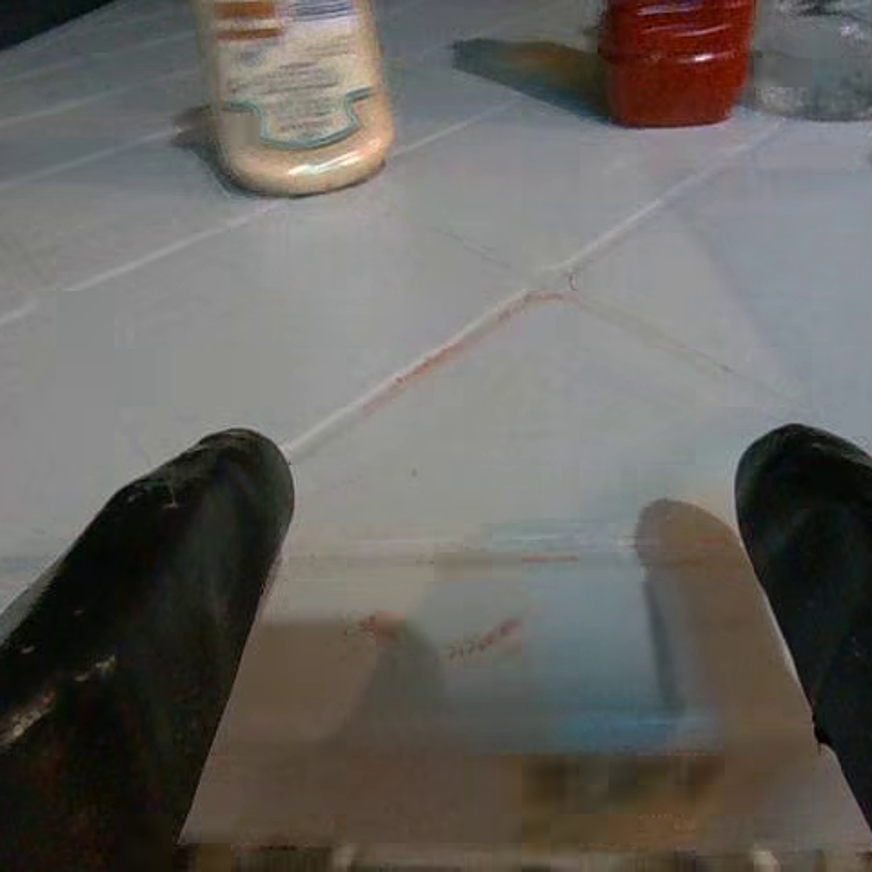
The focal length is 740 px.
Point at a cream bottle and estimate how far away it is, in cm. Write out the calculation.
Pixel: (291, 93)
Edges: (210, 104), (384, 79)
Size in the image = sqrt((384 - 210)^2 + (104 - 79)^2) = 176 px
True size: about 5.7 cm
Distance = focal length * true size / size in the image = 740 * 5.7 / 176 = 24.0 cm
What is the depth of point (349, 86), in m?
0.238
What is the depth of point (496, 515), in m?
0.133
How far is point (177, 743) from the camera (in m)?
0.071
